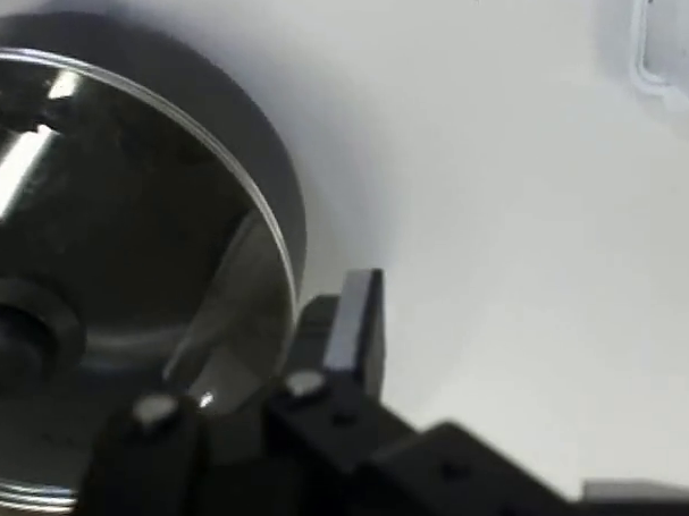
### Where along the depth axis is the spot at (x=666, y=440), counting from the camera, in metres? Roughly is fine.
0.58 m

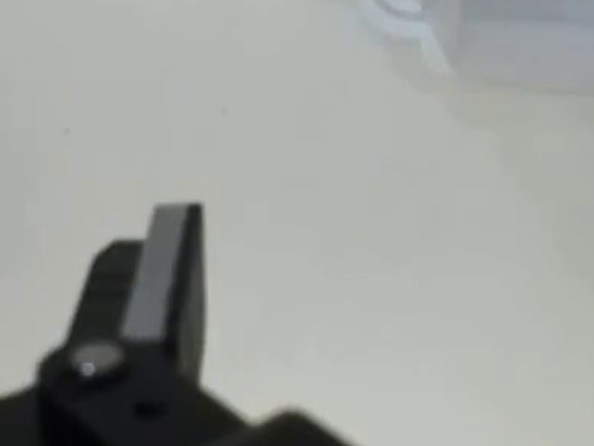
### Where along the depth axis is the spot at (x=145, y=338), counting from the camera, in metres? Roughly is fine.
0.12 m

